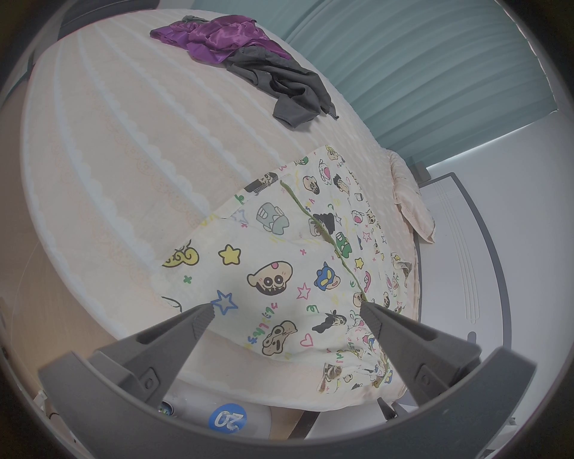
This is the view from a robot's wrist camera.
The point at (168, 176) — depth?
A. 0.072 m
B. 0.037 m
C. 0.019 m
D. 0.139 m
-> D
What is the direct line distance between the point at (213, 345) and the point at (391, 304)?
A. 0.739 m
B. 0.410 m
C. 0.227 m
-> B
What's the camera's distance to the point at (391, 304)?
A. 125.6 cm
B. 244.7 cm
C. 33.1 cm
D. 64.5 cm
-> C
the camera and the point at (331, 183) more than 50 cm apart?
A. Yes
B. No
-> B
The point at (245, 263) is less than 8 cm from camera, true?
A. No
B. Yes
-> A
